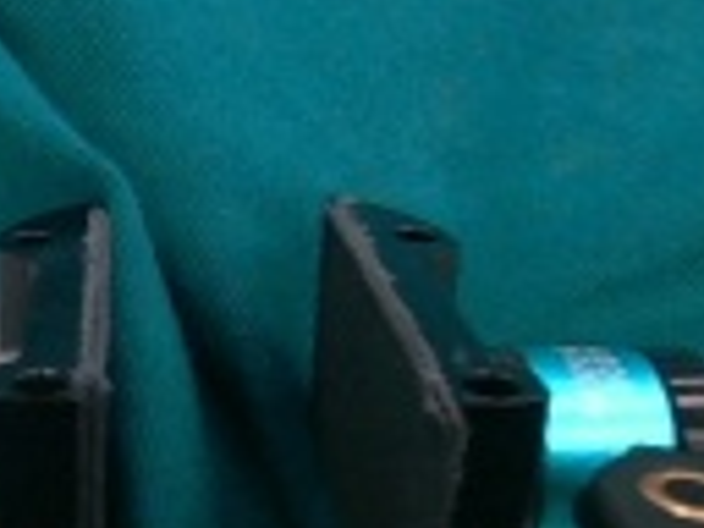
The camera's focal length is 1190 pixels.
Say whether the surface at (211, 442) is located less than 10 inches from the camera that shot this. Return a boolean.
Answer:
true
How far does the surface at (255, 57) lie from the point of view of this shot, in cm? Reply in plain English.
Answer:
In this image, the depth of the surface at (255, 57) is roughly 11.9 centimetres.
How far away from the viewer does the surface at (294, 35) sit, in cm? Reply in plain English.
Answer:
The surface at (294, 35) has a depth from the camera of 12.4 centimetres.
